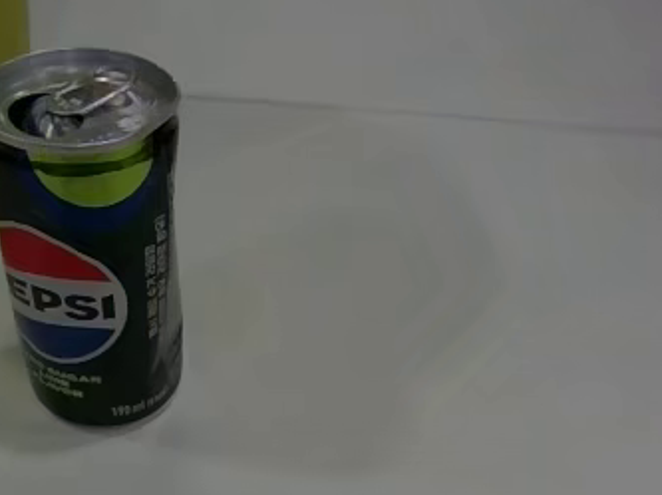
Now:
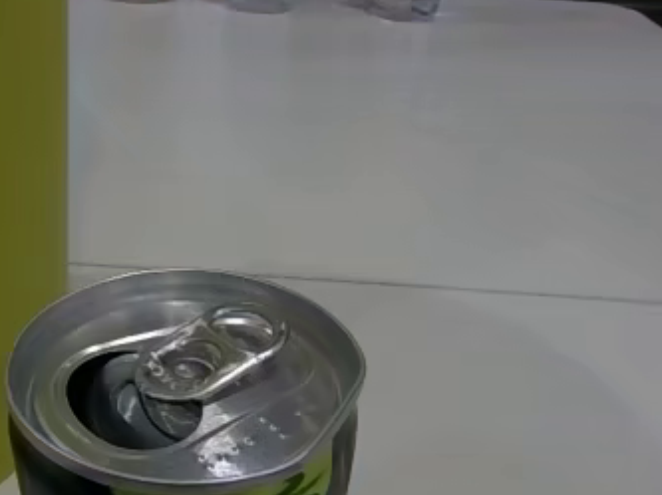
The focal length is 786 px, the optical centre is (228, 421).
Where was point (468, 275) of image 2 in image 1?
[370, 97]
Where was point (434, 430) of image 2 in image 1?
[314, 208]
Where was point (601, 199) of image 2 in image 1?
[505, 36]
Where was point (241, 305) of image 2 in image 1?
[113, 68]
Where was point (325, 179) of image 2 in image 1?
[265, 17]
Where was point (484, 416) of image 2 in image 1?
[355, 200]
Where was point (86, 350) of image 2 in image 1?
[21, 92]
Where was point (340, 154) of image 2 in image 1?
out of view
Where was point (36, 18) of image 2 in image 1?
out of view
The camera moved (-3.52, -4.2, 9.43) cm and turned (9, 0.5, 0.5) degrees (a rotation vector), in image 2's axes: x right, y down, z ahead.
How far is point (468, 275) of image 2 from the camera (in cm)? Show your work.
In image 1: (370, 97)
Lens distortion: small
With the camera's turn undone = (370, 97) rotated by (-9, -0.5, -0.5) degrees = (354, 233)
Parallax in x = 354 - 468 = -114 px
Pixels from centre = 354 - 228 = 126 px
Depth = (focal length · move right - pixels from centre · move ahead) / parallax = (786 · (-3.52) - 126 · 9.43) / (-114) = (-2766.72 - 1188.18) / (-114) = -3954.9 / (-114) = 34.7 cm
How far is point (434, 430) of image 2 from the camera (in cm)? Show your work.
In image 1: (314, 208)
Lens distortion: small
With the camera's turn undone = (314, 208) rotated by (-9, -0.5, -0.5) degrees = (303, 336)
Parallax in x = 303 - 434 = -131 px
Pixels from centre = 303 - 228 = 75 px
Depth = (focal length · move right - pixels from centre · move ahead) / parallax = (786 · (-3.52) - 75 · 9.43) / (-131) = (-2766.72 - 707.25) / (-131) = -3473.97 / (-131) = 26.5 cm
